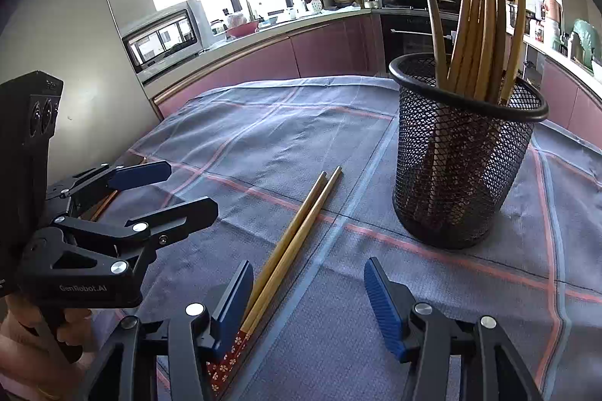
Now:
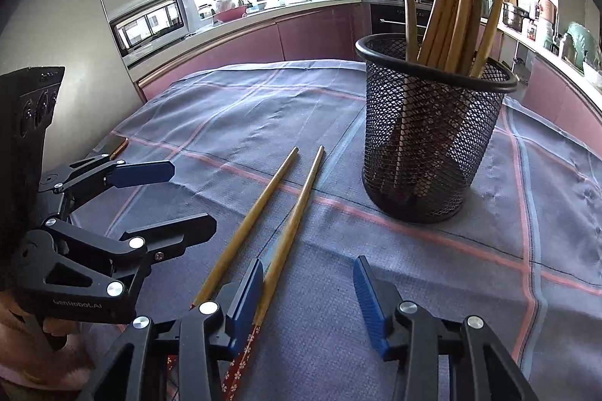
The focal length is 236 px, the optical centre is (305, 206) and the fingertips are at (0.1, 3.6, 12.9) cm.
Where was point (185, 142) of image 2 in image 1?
[207, 164]
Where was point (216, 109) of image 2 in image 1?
[237, 129]
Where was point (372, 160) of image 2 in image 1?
[405, 187]
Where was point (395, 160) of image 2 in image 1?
[428, 187]
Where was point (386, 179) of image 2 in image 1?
[419, 206]
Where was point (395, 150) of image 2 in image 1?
[428, 176]
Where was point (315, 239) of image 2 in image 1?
[349, 269]
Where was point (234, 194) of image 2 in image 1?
[262, 222]
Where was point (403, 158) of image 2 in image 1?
[437, 186]
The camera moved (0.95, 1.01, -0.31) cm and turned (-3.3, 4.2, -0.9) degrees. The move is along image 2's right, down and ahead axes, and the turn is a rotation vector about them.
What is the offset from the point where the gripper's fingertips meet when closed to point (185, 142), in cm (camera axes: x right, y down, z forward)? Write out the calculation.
Same point in image 1: (207, 164)
Lens distortion: too large to triangulate
Depth ≈ 23.7 cm
Right of the camera ≈ -13.6 cm
Down from the camera ≈ -7.2 cm
From the fingertips = (right, down, depth) − fingertips = (-13.6, -7.2, 23.7) − (0.1, 3.6, 12.9) = (-13.7, -10.8, 10.8) cm
Between the fingers? no
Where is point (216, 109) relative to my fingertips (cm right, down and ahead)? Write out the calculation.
Same point in image 1: (237, 129)
Lens distortion: too large to triangulate
Depth ≈ 27.8 cm
Right of the camera ≈ -11.8 cm
Down from the camera ≈ -12.9 cm
From the fingertips = (right, down, depth) − fingertips = (-11.8, -12.9, 27.8) − (0.1, 3.6, 12.9) = (-11.9, -16.5, 14.9) cm
Between the fingers? no
